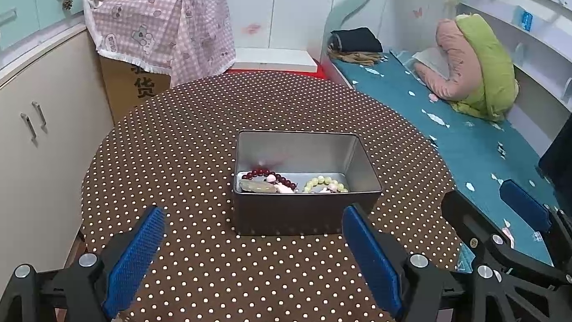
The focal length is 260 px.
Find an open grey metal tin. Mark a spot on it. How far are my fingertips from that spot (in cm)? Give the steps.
Where the fingertips would meet: pixel (254, 206), depth ≈ 13.1 cm
Open grey metal tin: pixel (307, 219), depth ≈ 24.5 cm
Forward = object depth − fingertip depth = 24.5 − 13.1 = 11.4 cm
Right of the fingertips ≈ 5.2 cm
Down from the fingertips ≈ 4.5 cm
Distance = √(forward² + right² + down²) = √(11.4² + 5.2² + 4.5²) = 13.3 cm
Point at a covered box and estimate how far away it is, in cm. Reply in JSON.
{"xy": [162, 34], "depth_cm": 91.6}
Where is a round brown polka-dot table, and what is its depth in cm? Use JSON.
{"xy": [212, 298], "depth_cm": 20.3}
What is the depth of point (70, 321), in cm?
3.9
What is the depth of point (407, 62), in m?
1.570
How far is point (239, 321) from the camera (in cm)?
18.7
